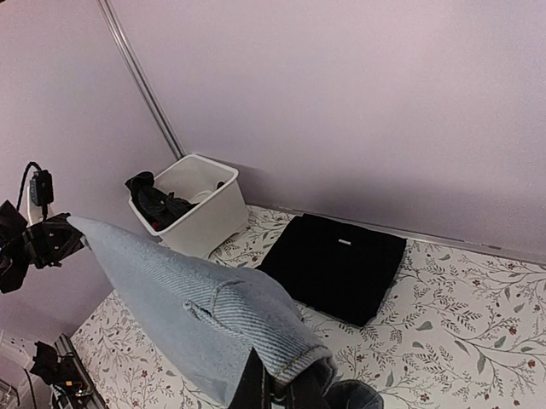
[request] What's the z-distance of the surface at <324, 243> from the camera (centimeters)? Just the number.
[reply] 67.1
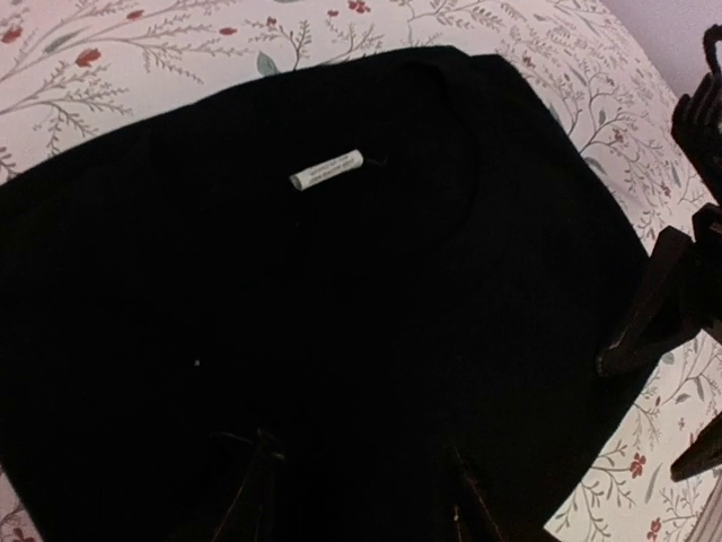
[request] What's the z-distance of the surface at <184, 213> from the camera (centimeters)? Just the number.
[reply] 12.7
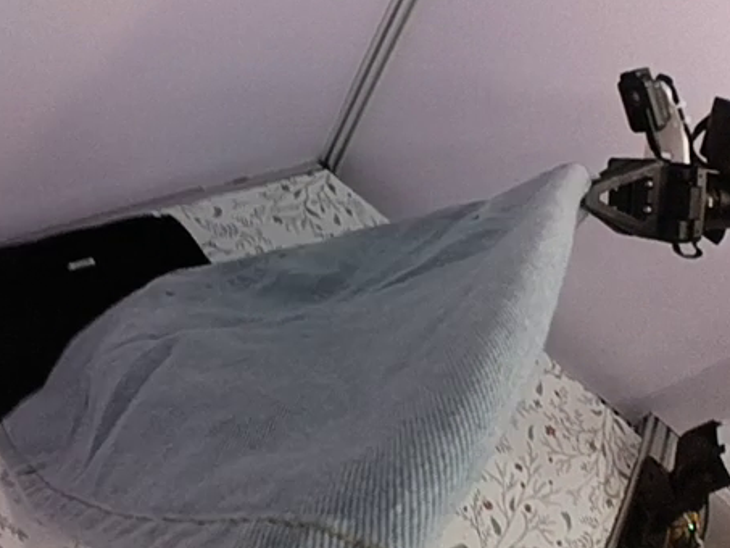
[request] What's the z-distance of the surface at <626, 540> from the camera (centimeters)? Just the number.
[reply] 58.2
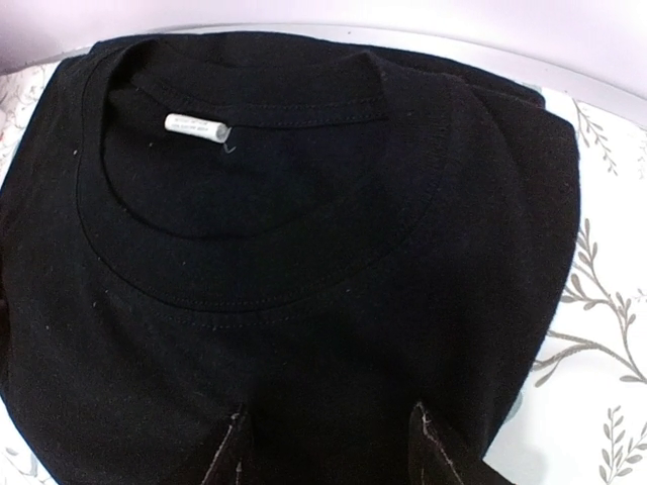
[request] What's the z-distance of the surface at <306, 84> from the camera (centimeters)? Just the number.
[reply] 11.9
